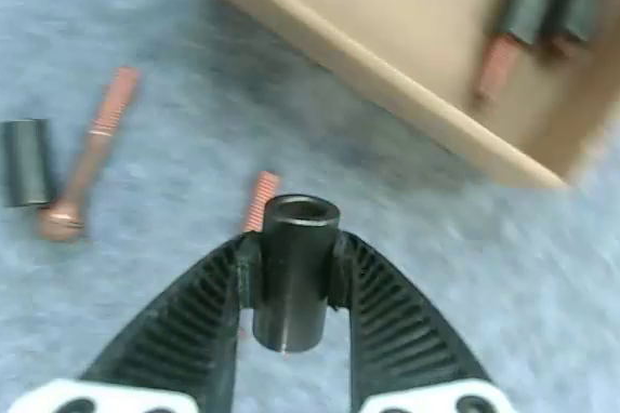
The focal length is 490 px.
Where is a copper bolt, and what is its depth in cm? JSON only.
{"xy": [61, 221], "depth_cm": 19.4}
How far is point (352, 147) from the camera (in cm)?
20.5
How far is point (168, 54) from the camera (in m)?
0.21
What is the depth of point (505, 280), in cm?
20.2
